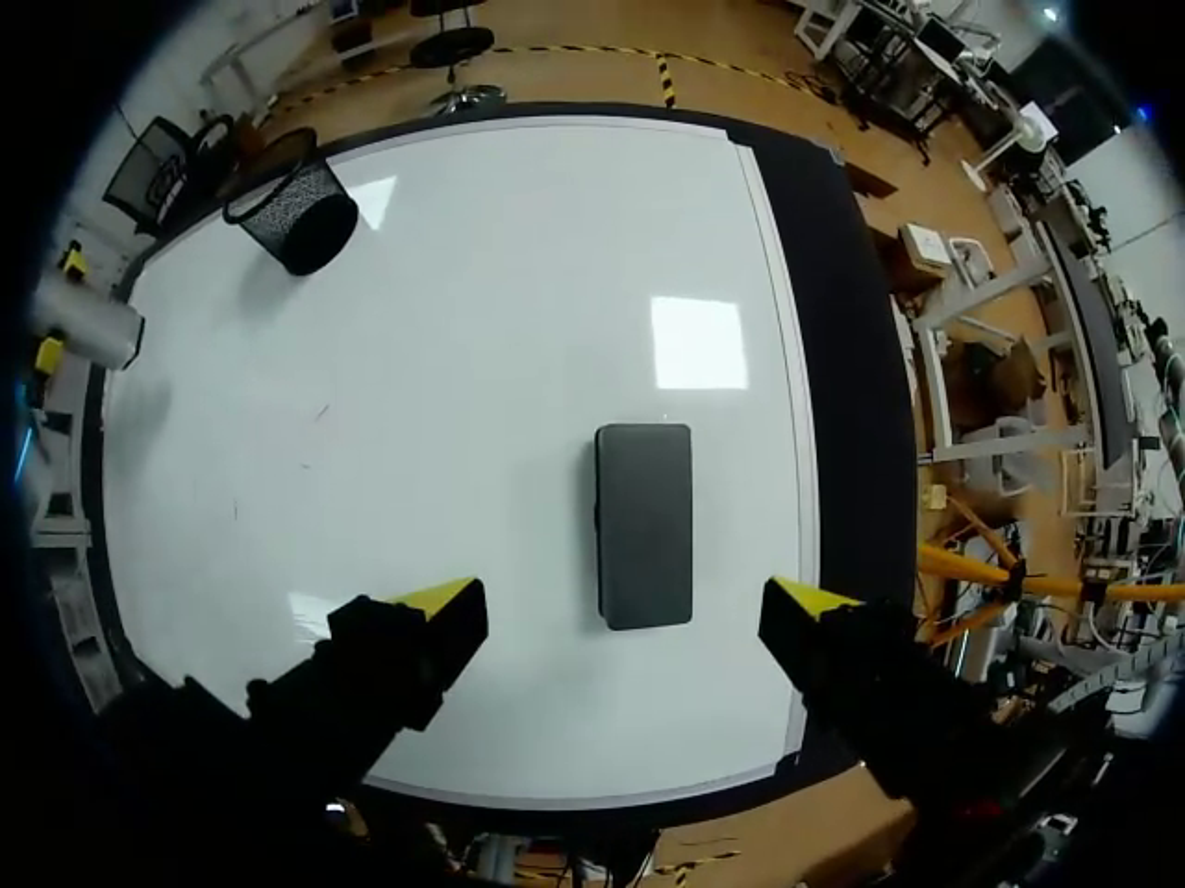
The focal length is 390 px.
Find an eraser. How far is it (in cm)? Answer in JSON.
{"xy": [647, 524], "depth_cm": 19.0}
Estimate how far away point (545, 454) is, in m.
0.23
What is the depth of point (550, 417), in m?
0.23
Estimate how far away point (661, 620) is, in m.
0.19
